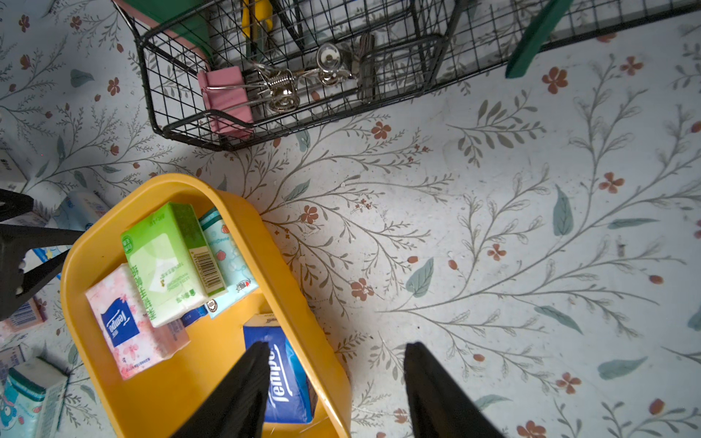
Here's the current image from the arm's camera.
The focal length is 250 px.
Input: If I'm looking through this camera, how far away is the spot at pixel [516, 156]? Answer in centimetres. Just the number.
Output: 19.2
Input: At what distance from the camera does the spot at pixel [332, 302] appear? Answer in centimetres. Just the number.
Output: 22.4
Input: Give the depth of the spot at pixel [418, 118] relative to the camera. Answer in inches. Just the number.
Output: 8.1
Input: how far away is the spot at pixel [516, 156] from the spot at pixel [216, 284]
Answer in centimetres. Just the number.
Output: 25.2
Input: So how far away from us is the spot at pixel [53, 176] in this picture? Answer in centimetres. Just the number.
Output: 28.6
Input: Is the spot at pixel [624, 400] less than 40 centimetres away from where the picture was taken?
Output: yes
